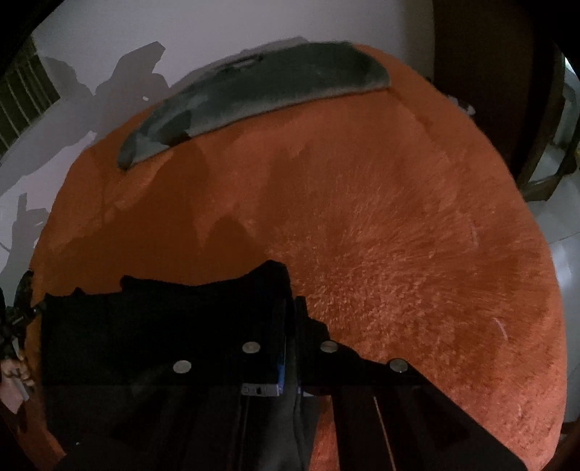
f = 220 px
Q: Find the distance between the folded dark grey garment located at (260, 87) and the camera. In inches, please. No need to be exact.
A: 11 in
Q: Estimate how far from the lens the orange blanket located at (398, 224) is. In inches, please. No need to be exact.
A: 6 in
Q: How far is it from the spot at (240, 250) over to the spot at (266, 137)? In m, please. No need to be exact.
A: 0.15 m
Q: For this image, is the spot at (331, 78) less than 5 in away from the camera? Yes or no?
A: no
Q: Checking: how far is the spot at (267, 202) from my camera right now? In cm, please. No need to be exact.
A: 20 cm
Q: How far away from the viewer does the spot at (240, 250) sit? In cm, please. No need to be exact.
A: 18 cm
